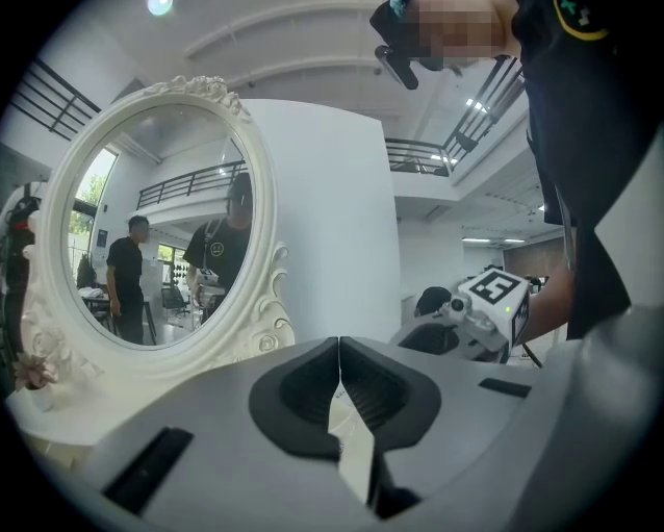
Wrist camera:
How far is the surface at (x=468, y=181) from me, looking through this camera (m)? Approx. 1.927m
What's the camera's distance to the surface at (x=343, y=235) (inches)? Approx. 26.4in
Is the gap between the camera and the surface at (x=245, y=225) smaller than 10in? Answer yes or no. No
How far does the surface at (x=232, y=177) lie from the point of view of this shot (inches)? Approx. 13.9in
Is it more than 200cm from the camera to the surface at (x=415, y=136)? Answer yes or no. Yes
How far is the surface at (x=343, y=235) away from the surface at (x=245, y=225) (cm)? Approx. 41.9cm
